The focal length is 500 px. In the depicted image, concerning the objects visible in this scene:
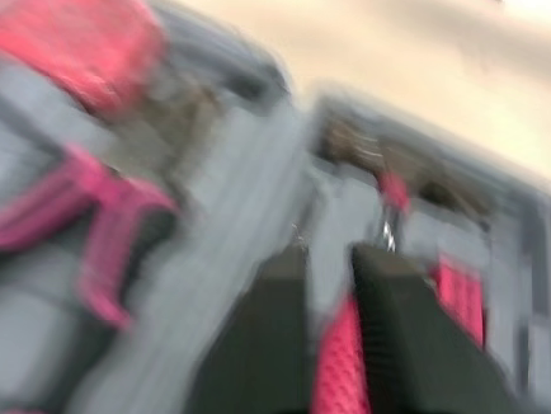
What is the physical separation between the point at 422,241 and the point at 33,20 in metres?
0.146

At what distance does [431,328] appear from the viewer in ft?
0.216

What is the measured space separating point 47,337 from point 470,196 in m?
0.144

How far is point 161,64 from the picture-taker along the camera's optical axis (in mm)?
175

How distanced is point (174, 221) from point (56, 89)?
0.059 meters

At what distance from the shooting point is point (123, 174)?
14.4cm

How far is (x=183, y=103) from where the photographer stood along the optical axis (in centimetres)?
16.8

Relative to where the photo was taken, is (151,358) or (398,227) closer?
(151,358)

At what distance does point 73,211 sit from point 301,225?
0.210ft

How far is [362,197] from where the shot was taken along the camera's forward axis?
16.7 centimetres

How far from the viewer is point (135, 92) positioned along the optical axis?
0.165 meters

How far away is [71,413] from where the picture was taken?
10.8 cm

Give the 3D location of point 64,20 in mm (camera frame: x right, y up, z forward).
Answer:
(-70, 61, 168)

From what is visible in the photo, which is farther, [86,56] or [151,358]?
[86,56]

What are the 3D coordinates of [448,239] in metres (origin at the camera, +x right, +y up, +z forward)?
(0.058, -0.011, 0.166)

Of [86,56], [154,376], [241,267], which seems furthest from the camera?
[86,56]

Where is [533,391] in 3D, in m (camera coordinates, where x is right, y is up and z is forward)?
(0.072, -0.051, 0.135)

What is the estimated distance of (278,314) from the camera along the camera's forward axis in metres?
0.069

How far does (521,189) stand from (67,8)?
175 mm

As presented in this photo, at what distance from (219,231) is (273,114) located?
5.4 cm

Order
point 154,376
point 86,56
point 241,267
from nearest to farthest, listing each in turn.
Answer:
point 154,376
point 241,267
point 86,56

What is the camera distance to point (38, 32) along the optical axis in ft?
0.538

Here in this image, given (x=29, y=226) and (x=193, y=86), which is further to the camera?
(x=193, y=86)
